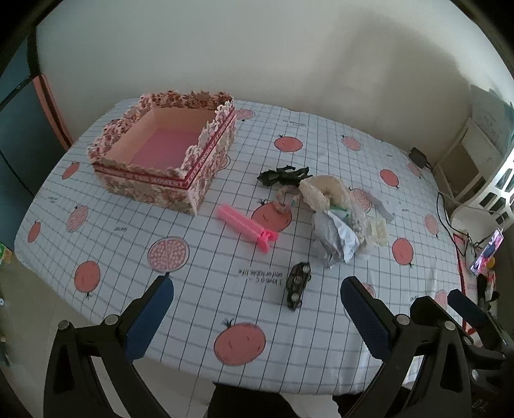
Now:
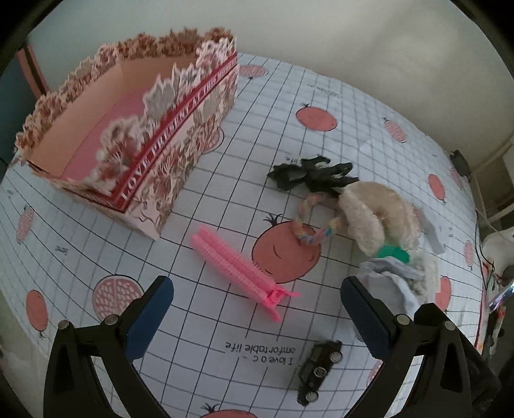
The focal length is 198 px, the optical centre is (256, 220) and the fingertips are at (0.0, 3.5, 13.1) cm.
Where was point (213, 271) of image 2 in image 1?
[230, 228]
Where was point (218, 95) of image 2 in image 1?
[226, 135]
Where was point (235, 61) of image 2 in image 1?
[233, 113]
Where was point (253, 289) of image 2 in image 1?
[253, 232]
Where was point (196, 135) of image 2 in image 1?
[216, 158]
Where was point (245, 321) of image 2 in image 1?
[249, 255]
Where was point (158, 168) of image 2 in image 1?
[201, 172]
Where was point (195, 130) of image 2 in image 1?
[216, 155]
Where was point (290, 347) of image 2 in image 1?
[279, 272]
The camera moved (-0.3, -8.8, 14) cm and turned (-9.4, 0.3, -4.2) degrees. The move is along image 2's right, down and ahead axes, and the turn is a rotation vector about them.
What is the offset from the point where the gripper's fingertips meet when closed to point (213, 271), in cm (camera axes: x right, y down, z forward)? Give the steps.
In image 1: (230, 228)
Lens distortion: small
With the camera's turn undone = (230, 228) rotated by (9.4, -0.3, 4.2) degrees = (229, 193)
Disparity in y = 193 - 271 = -78 px
Pixels from centre = 193 - 220 = -27 px
Depth = (focal length × move down - pixels from centre × move ahead) / disparity = (198 × (-8.8) - (-27) × 14) / (-78) = (-1742.4 - (-378)) / (-78) = -1364.4 / (-78) = 17.5 cm
Right of the camera ≈ -3.9 cm
Down from the camera ≈ 4.7 cm
From the fingertips = (right, down, depth) - fingertips = (-3.9, 4.7, 17.5) - (0.0, 3.5, 13.1) = (-3.9, 1.2, 4.4) cm
Between the fingers? no
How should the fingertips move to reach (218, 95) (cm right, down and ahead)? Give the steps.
In image 1: (226, 135)
Lens distortion: too large to triangulate
Depth ≈ 19.3 cm
Right of the camera ≈ -4.3 cm
Down from the camera ≈ -14.4 cm
From the fingertips = (right, down, depth) - fingertips = (-4.3, -14.4, 19.3) - (0.0, 3.5, 13.1) = (-4.3, -17.9, 6.2) cm
Between the fingers? no
